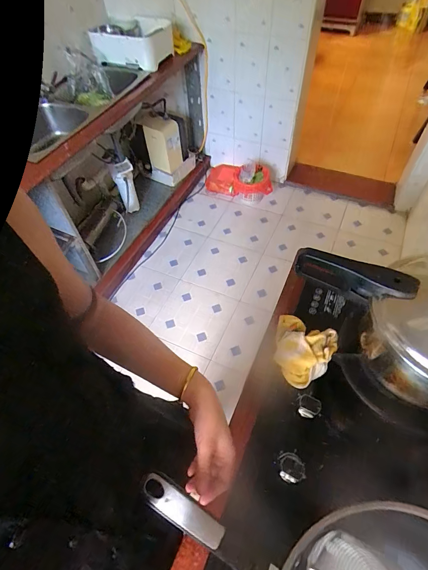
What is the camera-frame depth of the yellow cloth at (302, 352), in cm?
62.5
